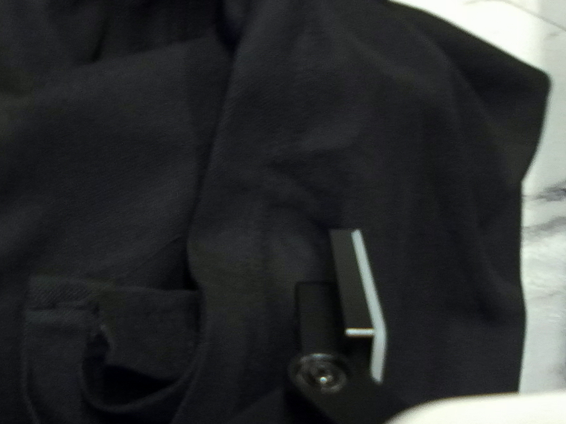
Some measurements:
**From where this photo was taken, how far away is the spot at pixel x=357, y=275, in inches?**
I'd estimate 5in.

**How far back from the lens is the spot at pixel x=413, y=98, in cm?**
23cm.

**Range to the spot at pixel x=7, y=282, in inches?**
Around 7in.

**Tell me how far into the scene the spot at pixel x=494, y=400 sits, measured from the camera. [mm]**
Estimated at 80mm.

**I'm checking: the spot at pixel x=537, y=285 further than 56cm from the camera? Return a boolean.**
false

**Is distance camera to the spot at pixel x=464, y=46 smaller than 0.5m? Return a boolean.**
true

